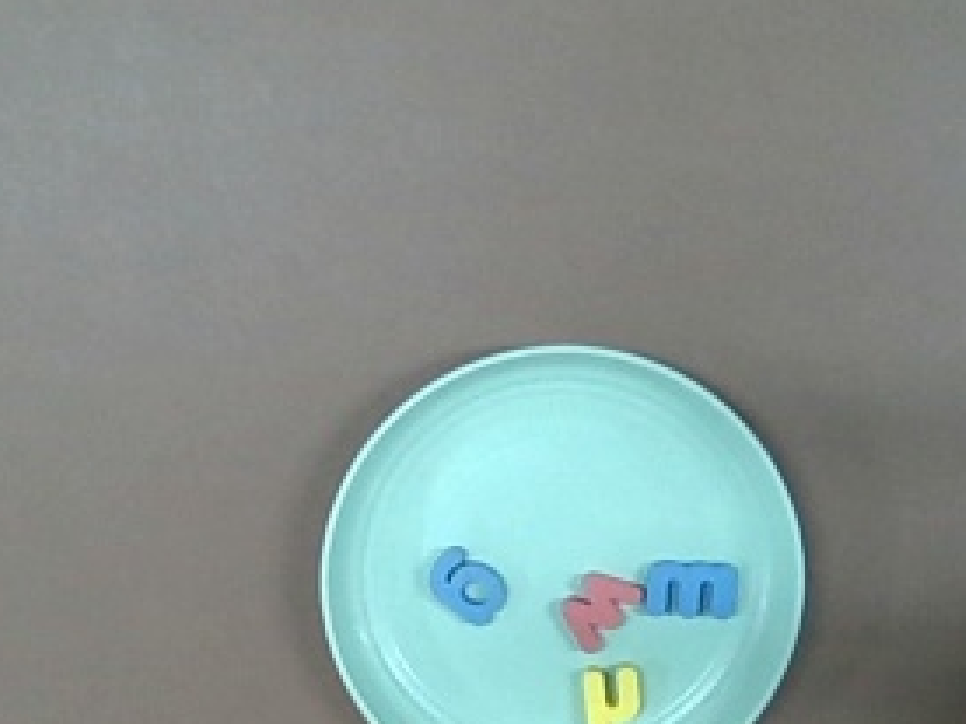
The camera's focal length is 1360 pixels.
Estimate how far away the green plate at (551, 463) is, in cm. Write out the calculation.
Actual span ≈ 19.8 cm
Opposite edges: (323, 580), (803, 580)
Span in pixels = 803 - 323 = 480 px
Depth = focal length · actual span / span in pixels = 1360 · 19.8 / 480 = 56.1 cm
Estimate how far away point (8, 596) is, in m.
0.598
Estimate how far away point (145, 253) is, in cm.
56.7
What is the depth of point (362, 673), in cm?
57.9
